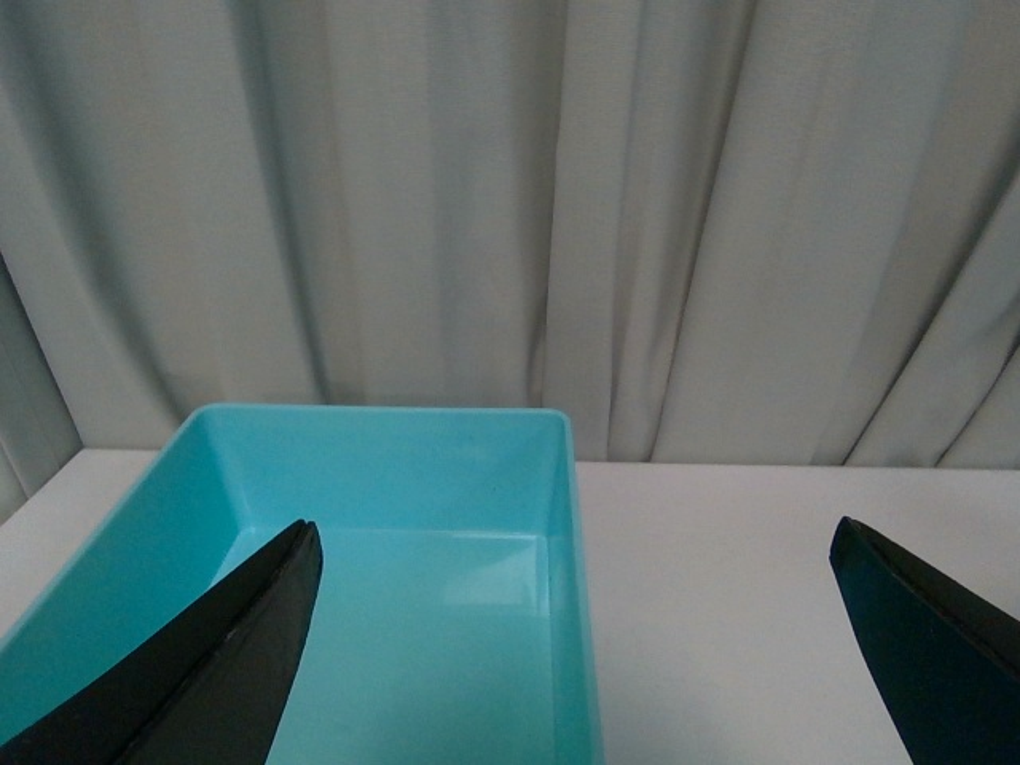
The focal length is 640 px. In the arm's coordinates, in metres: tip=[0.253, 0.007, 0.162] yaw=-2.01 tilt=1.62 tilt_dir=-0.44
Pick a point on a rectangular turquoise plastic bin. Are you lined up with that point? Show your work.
Rectangular turquoise plastic bin: pixel (448, 652)
Where the gripper would land if it went straight down: below the picture
Gap right in the picture ≈ -0.040 m
Gap up in the picture ≈ 0.181 m
Picture right, in the arm's axes = (cos(yaw), sin(yaw)) = (cos(-2.01), sin(-2.01)) = (-0.425, -0.905)
Picture up, in the arm's axes = (-sin(yaw), cos(yaw)) = (0.905, -0.425)
Move = gap right × picture right + gap up × picture up = -0.040 × (-0.425, -0.905) + 0.181 × (0.905, -0.425) = (0.181, -0.041) m
New position = tip + move = (0.253, 0.007) + (0.181, -0.041) = (0.434, -0.034) m
Length of the move = √(0.181² + (-0.041)²) = 0.186 m
Lined up (within 0.02 m)? 0.186 ≥ 0.02, so no
